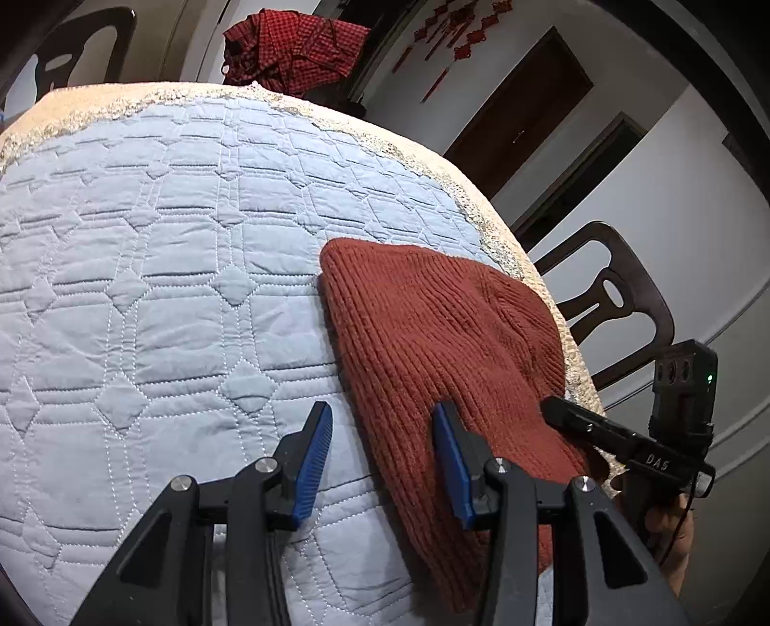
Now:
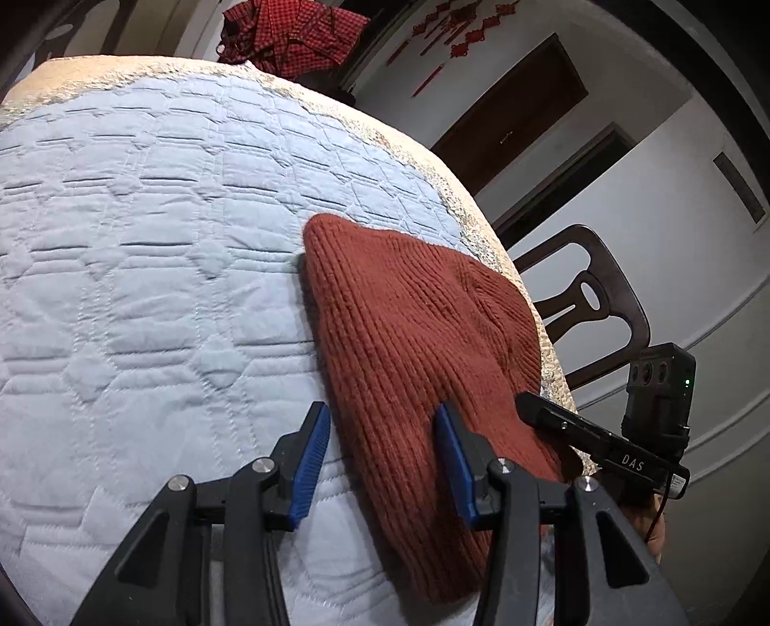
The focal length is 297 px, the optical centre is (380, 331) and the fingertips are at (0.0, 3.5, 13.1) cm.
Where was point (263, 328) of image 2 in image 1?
[288, 352]
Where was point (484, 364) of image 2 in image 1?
[505, 376]
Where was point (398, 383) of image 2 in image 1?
[419, 401]
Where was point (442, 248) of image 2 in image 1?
[461, 259]
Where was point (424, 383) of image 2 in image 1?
[444, 398]
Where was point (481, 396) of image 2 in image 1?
[502, 408]
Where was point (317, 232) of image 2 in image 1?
[334, 256]
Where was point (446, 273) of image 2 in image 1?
[466, 285]
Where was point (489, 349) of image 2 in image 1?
[513, 359]
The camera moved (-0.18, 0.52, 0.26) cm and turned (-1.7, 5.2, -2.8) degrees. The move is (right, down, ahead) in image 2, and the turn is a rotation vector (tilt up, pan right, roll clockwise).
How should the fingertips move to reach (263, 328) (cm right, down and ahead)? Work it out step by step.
Same point in image 1: (288, 352)
Lens distortion: too large to triangulate
Estimated depth ≈ 13.6 cm
Right of the camera ≈ -5.7 cm
Down from the camera ≈ -0.2 cm
Offset = (right, down, depth) − fingertips = (-5.7, -0.2, 13.6) − (0.0, 3.5, 13.1) = (-5.7, -3.7, 0.5) cm
Would closing now pinch that exact spot? no
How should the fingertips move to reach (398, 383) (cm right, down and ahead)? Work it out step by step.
Same point in image 1: (419, 401)
Lens distortion: too large to triangulate
Estimated depth ≈ 12.4 cm
Right of the camera = (x − centre x) × depth / focal length = (398 − 380) × 12.4 / 297 = 0.8 cm
Down from the camera = (y − centre y) × depth / focal length = (383 − 331) × 12.4 / 297 = 2.2 cm
Offset = (right, down, depth) − fingertips = (0.8, 2.2, 12.4) − (0.0, 3.5, 13.1) = (0.8, -1.3, -0.7) cm
Would closing now pinch that exact spot? maybe
